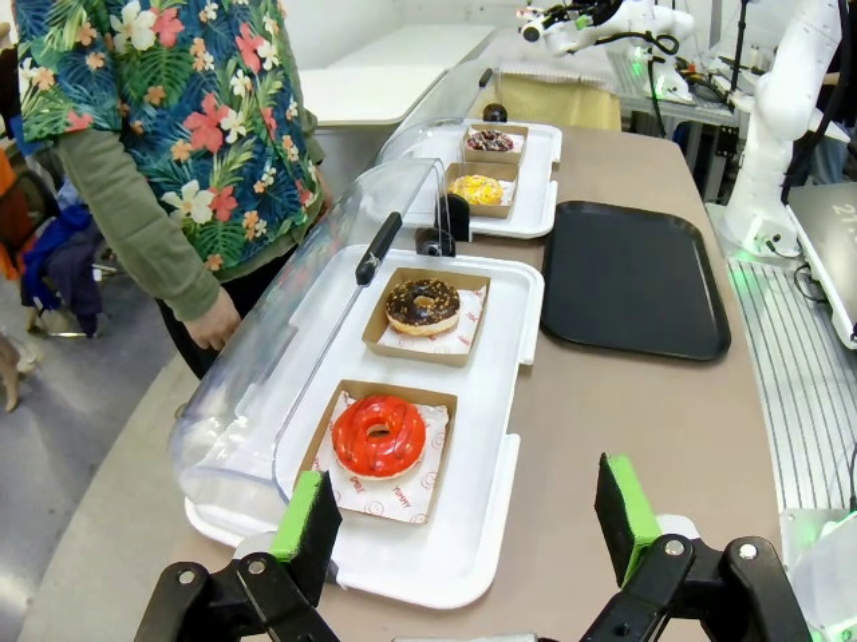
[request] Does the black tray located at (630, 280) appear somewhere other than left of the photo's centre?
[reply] Yes
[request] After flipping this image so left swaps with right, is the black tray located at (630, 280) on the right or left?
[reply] Left
